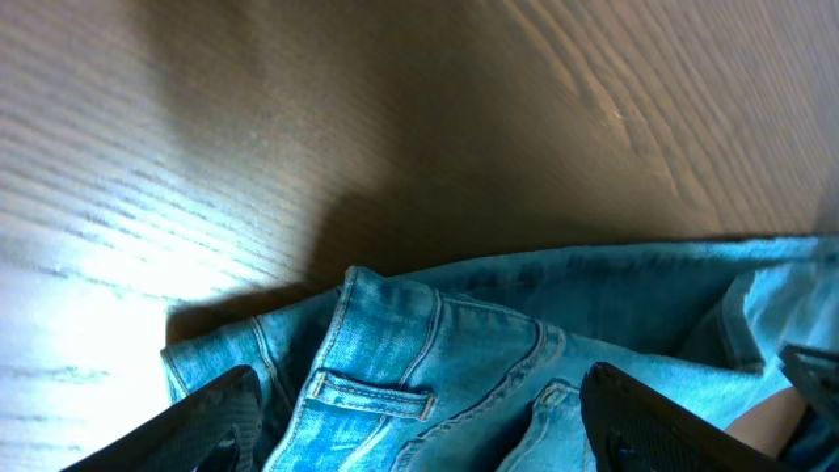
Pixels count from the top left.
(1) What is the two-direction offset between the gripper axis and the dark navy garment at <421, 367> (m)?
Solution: Right 0.001 m, down 0.054 m.
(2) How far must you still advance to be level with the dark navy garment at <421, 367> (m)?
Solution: ~0.063 m.
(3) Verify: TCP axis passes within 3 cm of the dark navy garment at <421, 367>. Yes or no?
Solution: No.
